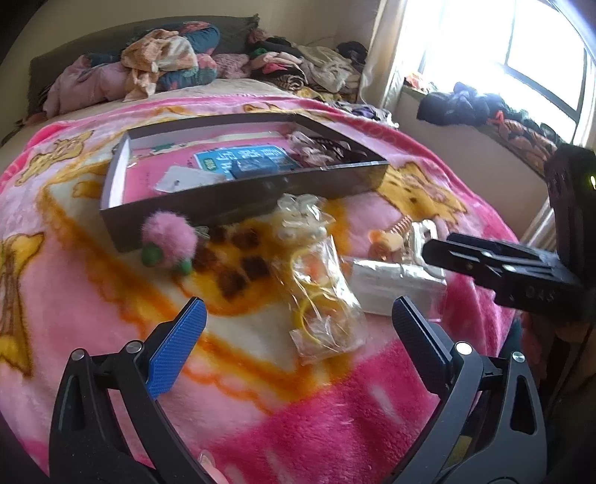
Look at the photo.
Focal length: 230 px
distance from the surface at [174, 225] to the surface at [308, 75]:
178.9 cm.
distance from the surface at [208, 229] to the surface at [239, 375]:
11.3 cm.
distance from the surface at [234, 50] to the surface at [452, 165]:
191.5 cm.
